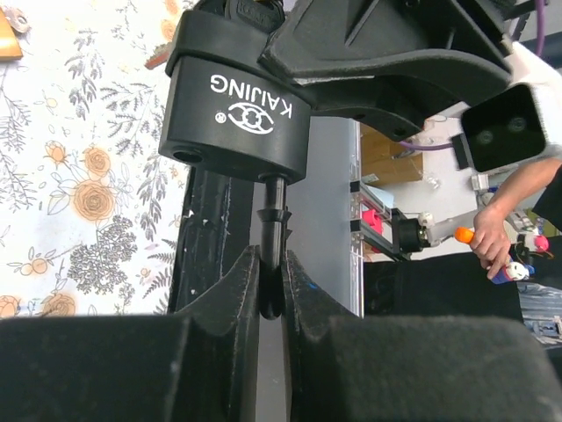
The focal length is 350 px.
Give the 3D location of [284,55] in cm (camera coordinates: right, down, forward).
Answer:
(0.3, -5.4, 11.8)

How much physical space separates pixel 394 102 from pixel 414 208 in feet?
7.56

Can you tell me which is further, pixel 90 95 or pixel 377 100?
pixel 90 95

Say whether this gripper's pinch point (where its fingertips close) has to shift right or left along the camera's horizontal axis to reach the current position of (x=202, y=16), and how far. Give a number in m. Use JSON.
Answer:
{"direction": "left", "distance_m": 0.023}

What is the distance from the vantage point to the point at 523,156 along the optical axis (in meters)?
0.19

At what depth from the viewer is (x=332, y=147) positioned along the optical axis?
842mm

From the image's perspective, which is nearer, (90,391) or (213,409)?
(90,391)

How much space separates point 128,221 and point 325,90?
28.1cm

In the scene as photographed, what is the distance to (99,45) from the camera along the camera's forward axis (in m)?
0.37

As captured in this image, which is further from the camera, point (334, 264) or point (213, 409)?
point (334, 264)

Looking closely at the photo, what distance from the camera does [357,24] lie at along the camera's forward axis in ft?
0.45

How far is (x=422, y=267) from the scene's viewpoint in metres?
0.97

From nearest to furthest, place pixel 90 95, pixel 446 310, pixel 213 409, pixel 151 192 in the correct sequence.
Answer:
pixel 213 409, pixel 90 95, pixel 151 192, pixel 446 310

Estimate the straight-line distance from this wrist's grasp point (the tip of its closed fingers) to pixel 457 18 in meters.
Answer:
0.13

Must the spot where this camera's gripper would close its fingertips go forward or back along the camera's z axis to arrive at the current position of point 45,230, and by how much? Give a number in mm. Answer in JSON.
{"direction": "forward", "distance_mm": 150}

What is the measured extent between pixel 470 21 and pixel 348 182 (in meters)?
0.76

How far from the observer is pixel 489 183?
2.14m

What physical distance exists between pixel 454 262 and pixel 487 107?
824 mm

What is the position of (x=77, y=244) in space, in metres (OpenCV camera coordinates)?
(-0.184, 0.029, 0.320)

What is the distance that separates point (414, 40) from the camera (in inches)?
6.01

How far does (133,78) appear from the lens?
399 millimetres

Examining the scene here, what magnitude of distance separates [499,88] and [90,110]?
353 millimetres

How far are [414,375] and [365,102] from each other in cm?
16.9

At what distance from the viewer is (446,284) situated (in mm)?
909

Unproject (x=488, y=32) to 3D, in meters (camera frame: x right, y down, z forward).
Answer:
(0.103, -0.087, 0.164)

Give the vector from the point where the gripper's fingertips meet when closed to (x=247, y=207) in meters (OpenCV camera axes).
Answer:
(-0.040, -0.028, 0.385)

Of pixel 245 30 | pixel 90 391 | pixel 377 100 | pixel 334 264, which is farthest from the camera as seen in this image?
pixel 334 264
